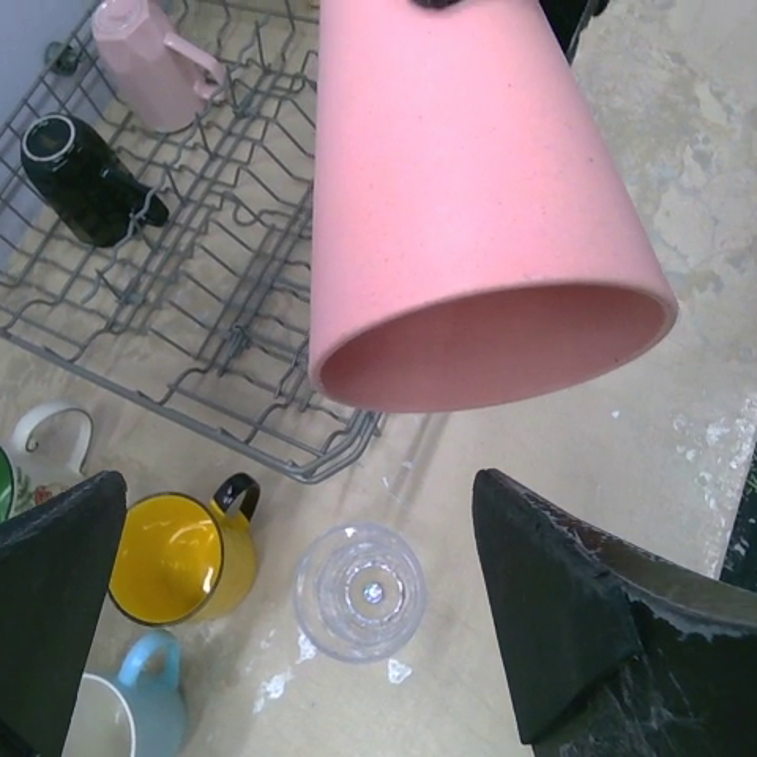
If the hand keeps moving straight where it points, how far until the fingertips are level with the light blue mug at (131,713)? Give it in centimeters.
2.0 centimeters
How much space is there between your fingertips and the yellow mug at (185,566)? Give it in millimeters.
379 millimeters
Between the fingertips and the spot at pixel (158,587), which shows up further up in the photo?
the fingertips
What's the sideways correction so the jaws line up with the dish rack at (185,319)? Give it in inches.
left by 4.9 inches
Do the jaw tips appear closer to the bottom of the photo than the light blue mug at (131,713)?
no
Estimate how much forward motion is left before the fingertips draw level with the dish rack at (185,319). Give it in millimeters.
348 millimeters
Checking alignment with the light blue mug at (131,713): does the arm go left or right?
left
